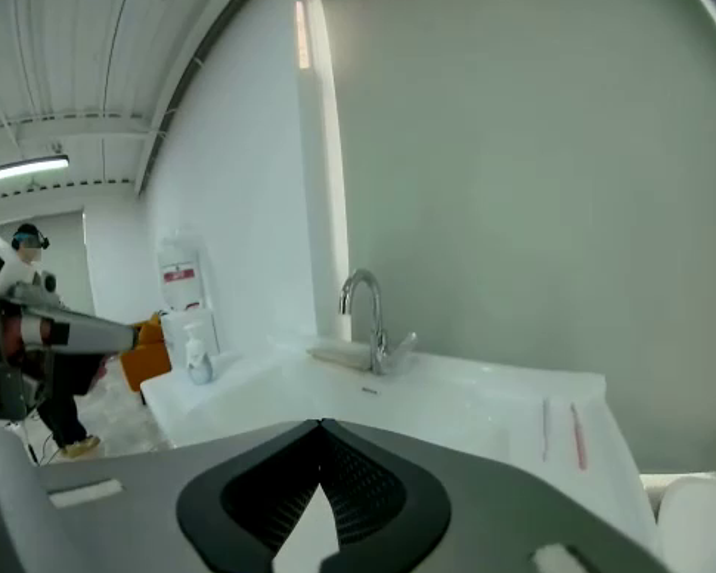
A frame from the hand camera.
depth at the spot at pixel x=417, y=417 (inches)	16.9
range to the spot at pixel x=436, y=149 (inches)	23.3
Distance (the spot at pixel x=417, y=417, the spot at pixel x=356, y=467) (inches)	17.2
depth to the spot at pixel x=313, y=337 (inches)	27.6
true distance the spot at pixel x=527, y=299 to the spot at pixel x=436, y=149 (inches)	18.5
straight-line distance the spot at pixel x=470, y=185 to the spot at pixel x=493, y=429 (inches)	22.6
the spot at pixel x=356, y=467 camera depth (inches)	2.8
